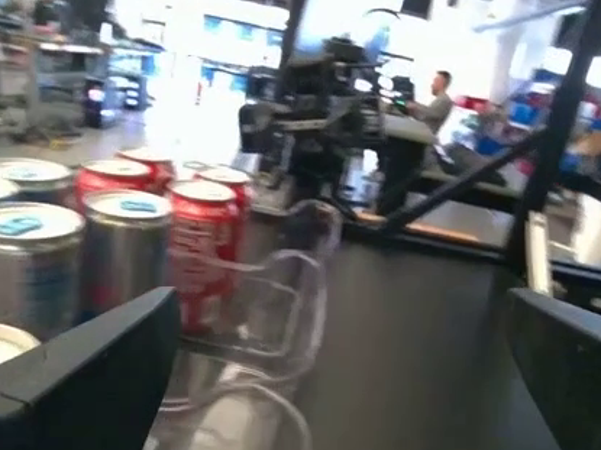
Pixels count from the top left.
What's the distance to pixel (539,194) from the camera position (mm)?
Close to 745 mm.

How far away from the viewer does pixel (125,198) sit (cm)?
31.0 cm from the camera.

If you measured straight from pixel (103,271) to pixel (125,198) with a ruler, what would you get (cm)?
They're about 5.0 cm apart.

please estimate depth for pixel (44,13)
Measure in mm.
Pixel (44,13) sits about 3540 mm away.

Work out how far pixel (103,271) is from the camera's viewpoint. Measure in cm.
I'd say 29.3 cm.

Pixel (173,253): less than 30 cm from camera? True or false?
False.

